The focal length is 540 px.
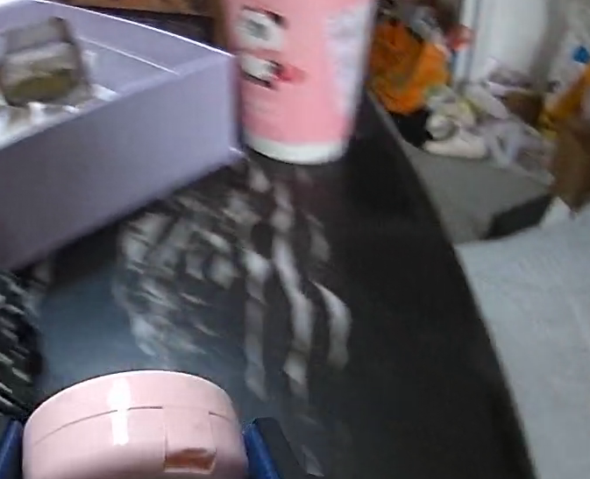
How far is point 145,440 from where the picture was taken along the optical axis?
8.8 cm

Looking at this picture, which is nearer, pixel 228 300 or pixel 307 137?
pixel 228 300

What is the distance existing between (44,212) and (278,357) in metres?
0.11

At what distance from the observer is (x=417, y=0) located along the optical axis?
2039mm

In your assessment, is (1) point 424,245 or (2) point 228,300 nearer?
(2) point 228,300

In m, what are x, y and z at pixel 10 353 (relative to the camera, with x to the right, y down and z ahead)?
(-0.089, 0.036, 0.150)

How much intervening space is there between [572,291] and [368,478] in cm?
56.0

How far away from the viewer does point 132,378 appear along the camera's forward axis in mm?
98

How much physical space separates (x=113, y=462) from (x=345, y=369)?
0.11 m

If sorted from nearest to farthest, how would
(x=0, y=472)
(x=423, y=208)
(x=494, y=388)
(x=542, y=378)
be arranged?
1. (x=0, y=472)
2. (x=494, y=388)
3. (x=423, y=208)
4. (x=542, y=378)

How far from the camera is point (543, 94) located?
1919mm

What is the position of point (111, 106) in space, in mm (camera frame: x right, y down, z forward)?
(-74, -57, 212)

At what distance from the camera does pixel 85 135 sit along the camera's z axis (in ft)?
0.68

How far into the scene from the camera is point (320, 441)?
16.5 centimetres

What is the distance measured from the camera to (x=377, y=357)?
194 millimetres

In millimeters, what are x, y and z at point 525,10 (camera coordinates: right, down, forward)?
(932, -857, 1805)

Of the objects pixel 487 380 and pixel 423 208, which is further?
pixel 423 208

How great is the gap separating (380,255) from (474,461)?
101 mm

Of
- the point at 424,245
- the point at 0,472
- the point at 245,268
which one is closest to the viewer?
the point at 0,472

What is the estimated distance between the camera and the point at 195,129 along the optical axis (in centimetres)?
25.6

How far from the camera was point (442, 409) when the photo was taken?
0.18m

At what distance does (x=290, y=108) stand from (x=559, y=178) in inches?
65.43
